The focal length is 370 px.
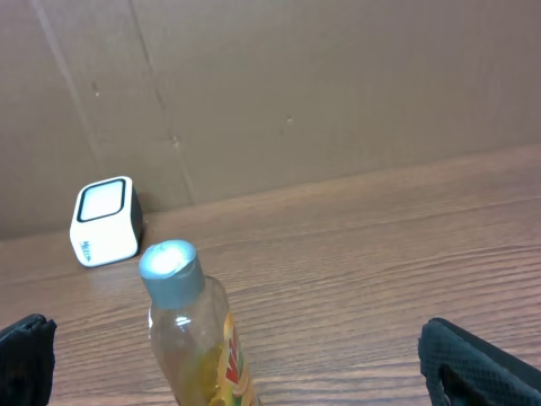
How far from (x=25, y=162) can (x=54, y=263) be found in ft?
0.68

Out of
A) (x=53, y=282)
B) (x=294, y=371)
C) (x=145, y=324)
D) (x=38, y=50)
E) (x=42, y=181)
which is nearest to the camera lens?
(x=294, y=371)

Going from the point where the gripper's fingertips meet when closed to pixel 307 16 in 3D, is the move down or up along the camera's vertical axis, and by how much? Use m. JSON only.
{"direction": "up", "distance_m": 0.302}

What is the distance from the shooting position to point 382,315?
341 mm

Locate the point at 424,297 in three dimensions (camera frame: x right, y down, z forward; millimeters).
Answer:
(143, 88, 352)

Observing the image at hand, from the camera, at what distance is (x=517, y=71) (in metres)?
0.56

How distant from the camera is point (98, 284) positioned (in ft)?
1.56

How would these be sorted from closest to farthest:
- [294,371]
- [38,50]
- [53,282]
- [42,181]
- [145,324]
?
[294,371], [145,324], [53,282], [38,50], [42,181]

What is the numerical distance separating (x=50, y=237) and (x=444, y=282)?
25.39 inches

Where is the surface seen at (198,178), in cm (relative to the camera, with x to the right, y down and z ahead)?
(-12.7, -4.3, 63.9)

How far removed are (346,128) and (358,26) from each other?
149 mm

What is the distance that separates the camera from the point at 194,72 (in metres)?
0.56

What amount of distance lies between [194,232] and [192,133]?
0.551 feet

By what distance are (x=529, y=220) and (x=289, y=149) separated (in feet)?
1.11

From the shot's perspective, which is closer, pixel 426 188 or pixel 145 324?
pixel 145 324

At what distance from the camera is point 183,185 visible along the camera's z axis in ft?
2.11

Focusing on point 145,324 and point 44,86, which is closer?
point 145,324

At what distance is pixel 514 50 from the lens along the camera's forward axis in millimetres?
549

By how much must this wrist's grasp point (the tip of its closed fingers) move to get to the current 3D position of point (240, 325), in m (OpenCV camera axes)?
(-0.023, 0.087, 0.267)

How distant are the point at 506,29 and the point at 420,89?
0.13 meters

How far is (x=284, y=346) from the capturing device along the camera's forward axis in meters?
0.33

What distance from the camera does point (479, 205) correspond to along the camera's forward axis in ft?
1.55

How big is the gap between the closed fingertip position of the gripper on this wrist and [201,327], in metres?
0.11

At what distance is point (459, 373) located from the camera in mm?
82

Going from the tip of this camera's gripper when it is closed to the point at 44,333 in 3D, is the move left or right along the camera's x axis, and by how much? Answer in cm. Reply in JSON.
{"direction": "left", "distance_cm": 4.9}

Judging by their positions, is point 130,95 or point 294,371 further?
point 130,95

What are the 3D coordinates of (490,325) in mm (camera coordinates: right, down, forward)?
(180, 100, 311)
